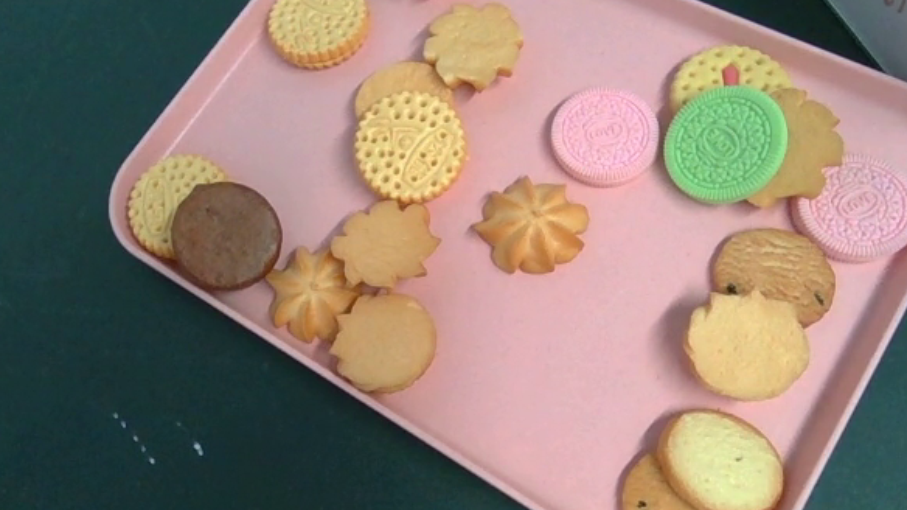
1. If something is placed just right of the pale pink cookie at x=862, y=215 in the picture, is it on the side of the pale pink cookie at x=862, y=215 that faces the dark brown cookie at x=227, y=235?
no
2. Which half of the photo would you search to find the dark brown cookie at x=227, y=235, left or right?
left
